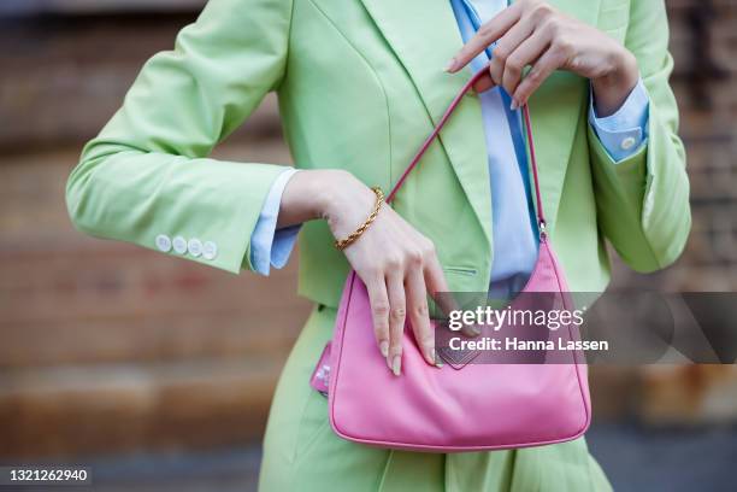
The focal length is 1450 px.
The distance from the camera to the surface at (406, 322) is 1200 mm.
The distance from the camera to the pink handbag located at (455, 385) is 1183 mm.
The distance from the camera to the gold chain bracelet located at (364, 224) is 1178 mm.
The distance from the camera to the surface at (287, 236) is 1237 mm.
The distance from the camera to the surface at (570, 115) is 1262 mm.
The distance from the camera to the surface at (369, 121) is 1227 mm.
